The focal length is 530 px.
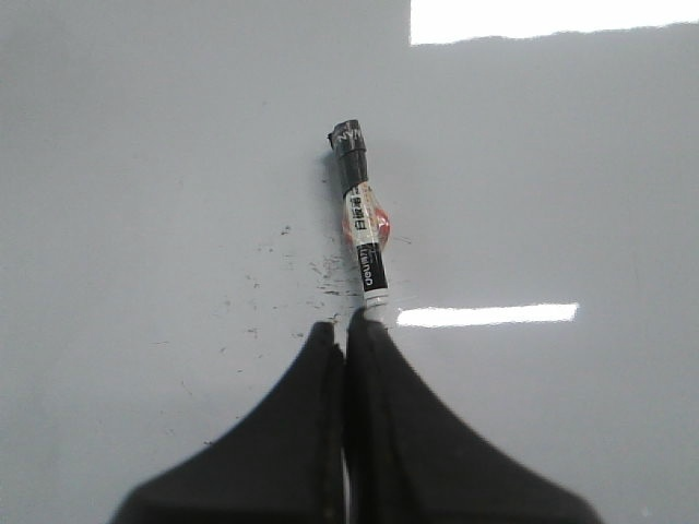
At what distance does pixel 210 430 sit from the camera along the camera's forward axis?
1.053 ft

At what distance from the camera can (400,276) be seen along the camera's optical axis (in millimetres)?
339

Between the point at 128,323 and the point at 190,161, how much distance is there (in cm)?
11.3

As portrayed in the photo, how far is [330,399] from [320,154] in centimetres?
28.0

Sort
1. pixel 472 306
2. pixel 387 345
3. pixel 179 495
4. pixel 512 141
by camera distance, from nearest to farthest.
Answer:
pixel 179 495 → pixel 387 345 → pixel 472 306 → pixel 512 141

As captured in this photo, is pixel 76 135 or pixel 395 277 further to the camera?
pixel 76 135

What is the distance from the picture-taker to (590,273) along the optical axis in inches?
13.21

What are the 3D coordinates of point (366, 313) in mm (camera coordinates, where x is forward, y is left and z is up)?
(328, -10, -47)

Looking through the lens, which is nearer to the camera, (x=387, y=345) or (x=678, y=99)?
(x=387, y=345)

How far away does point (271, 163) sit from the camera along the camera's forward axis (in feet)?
1.179

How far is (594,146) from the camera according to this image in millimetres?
354

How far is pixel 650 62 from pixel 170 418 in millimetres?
386

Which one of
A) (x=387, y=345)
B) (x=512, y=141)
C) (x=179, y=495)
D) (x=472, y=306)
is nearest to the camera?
(x=179, y=495)

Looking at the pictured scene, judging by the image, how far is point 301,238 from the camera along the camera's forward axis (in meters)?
0.346

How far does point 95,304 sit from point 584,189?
0.320 metres

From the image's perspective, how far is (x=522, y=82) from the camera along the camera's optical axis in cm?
36.6

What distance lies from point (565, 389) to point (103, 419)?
276 mm

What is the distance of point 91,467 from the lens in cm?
31.8

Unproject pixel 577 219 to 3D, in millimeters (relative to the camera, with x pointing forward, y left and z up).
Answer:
(344, -145, 11)

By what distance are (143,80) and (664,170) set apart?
0.355m

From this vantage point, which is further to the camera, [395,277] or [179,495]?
[395,277]

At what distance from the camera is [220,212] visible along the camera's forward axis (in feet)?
1.156

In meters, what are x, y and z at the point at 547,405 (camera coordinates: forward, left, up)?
(0.318, -0.116, -0.099)
